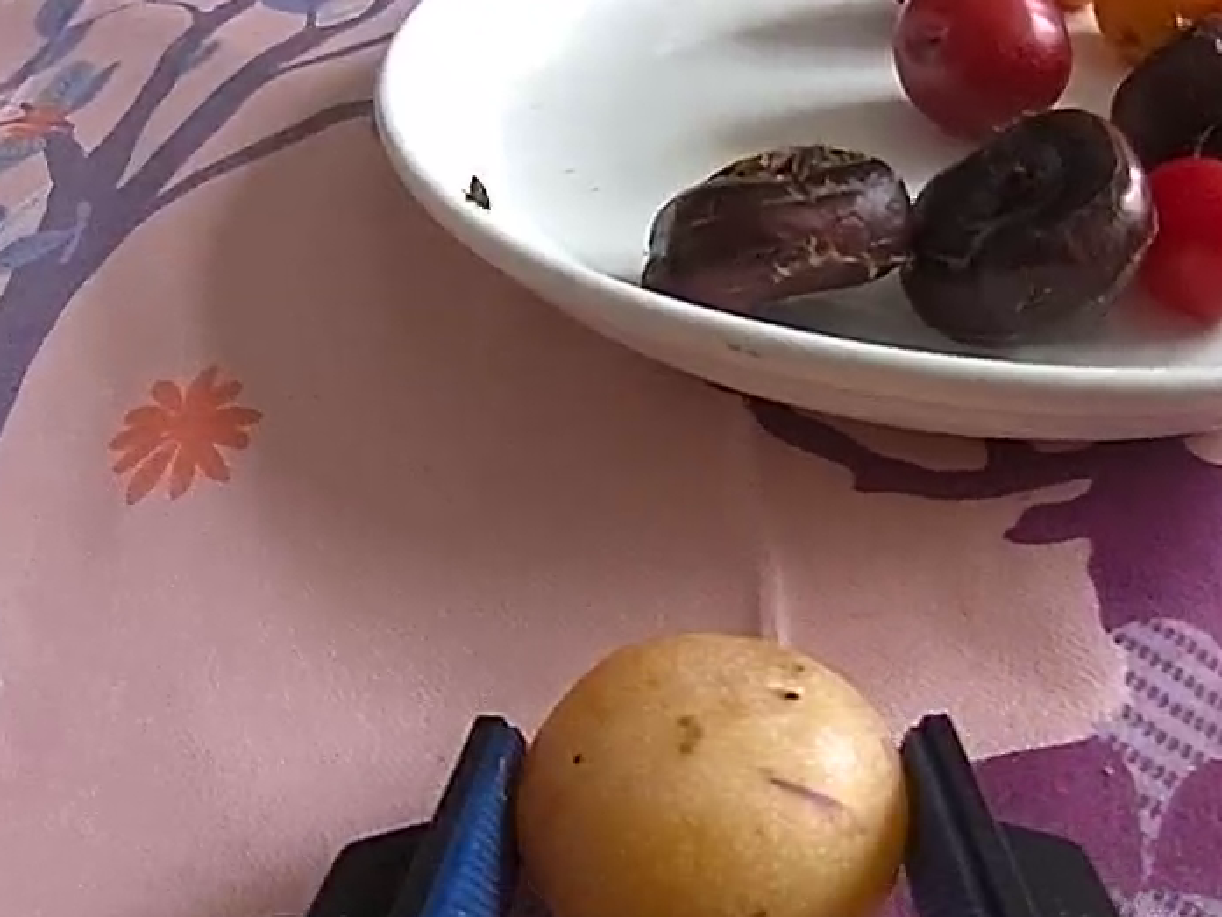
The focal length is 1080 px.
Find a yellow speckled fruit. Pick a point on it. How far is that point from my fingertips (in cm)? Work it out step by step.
Where the fingertips would meet: at (707, 763), depth ≈ 13.1 cm
Yellow speckled fruit: at (714, 838), depth ≈ 9.7 cm
Ahead = object depth - fingertip depth = 9.7 - 13.1 = -3.4 cm
Right of the fingertips ≈ 0.1 cm
Down from the fingertips ≈ -0.1 cm
Distance = sqrt(ahead^2 + right^2 + down^2) = sqrt((-3.4)^2 + 0.1^2 + (-0.1)^2) = 3.4 cm
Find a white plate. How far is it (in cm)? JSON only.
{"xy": [549, 63], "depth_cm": 25.1}
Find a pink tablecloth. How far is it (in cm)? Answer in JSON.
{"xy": [374, 590], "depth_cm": 16.4}
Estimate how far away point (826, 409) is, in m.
0.154
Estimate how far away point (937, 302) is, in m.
0.170
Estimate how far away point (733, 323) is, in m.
0.143
